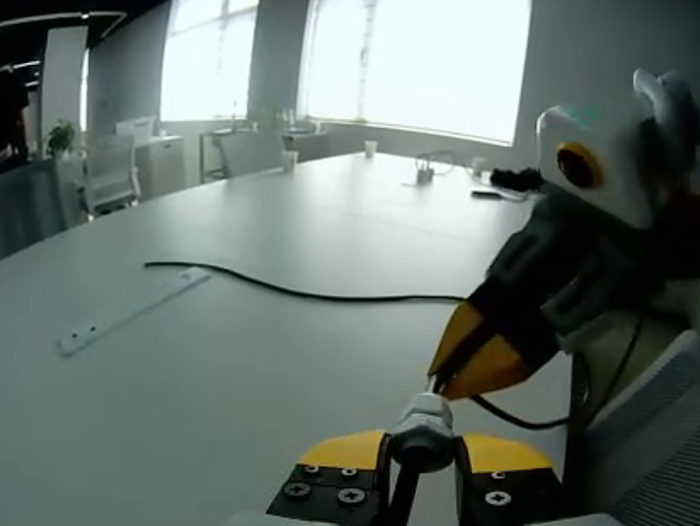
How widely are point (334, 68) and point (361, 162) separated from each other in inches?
62.11

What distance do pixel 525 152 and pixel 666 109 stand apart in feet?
7.568

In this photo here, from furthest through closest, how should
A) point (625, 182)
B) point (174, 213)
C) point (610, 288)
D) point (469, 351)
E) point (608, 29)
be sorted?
point (608, 29) → point (174, 213) → point (469, 351) → point (610, 288) → point (625, 182)

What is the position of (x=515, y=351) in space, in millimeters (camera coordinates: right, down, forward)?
(81, 44, 162)

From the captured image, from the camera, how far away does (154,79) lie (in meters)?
4.264

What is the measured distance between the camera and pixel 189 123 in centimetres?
396.6

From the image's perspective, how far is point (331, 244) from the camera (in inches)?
29.17

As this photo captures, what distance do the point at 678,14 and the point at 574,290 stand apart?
2.562 meters

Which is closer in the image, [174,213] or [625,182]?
[625,182]

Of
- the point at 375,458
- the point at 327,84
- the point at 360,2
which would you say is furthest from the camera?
the point at 327,84

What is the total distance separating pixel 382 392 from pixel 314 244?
1.398ft

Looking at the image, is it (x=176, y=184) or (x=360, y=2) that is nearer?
(x=360, y=2)

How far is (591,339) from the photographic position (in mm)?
150

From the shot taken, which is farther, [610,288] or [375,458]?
[610,288]

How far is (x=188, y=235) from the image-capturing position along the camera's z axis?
763 mm

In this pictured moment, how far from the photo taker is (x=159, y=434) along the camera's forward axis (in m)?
0.290

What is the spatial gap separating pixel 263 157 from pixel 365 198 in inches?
26.92

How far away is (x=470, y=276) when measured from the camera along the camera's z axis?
622mm

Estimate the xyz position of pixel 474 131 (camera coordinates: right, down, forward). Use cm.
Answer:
(85.1, -94.6, 233.2)

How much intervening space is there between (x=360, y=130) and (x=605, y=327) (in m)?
2.864

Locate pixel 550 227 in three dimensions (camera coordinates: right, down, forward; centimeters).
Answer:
(11.5, -2.2, 18.4)

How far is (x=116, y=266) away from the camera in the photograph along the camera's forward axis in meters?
0.616

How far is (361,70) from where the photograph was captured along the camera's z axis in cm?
266.5
